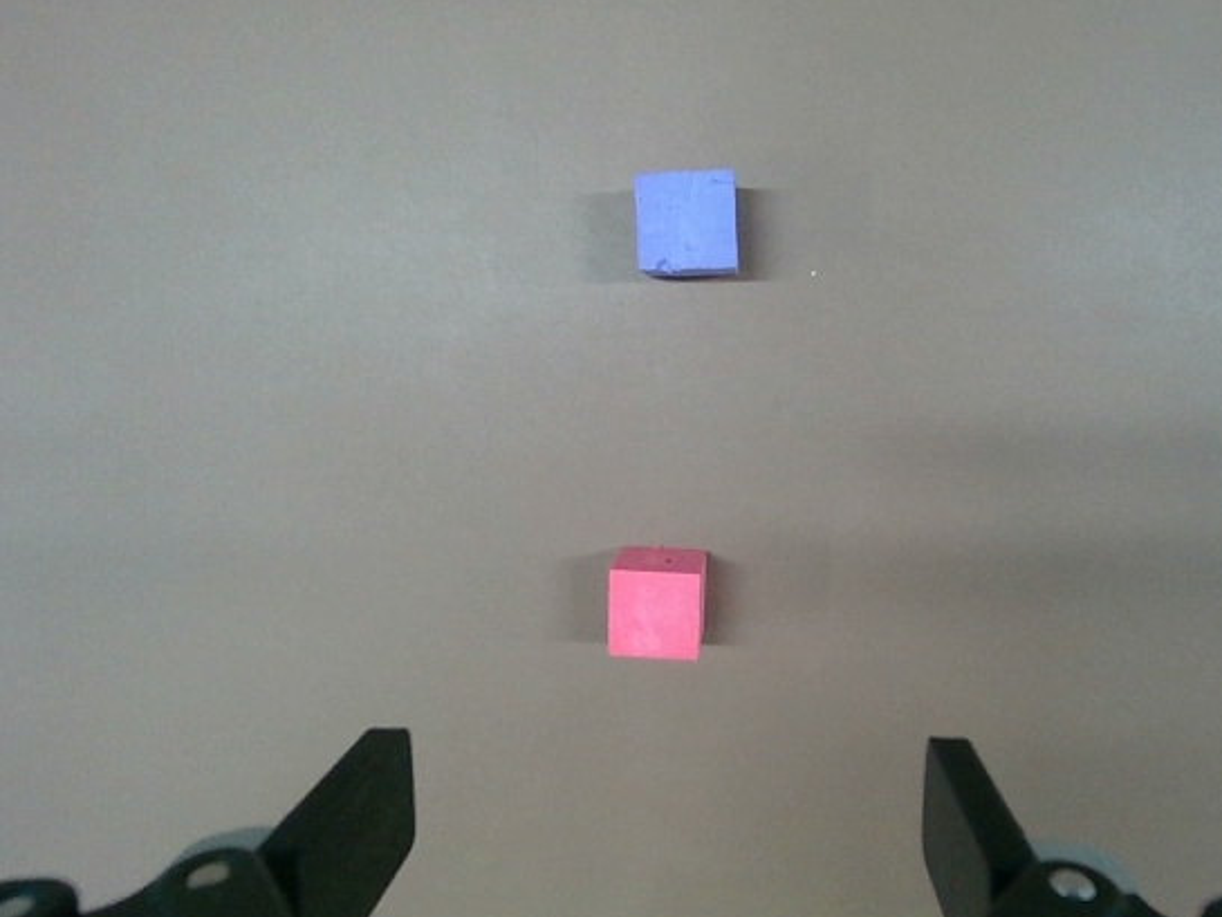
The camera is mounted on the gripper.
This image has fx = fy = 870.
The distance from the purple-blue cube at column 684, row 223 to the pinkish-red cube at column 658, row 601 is 24 centimetres.
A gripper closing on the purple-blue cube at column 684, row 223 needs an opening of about 6 centimetres.
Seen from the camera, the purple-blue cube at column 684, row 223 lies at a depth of 53 centimetres.
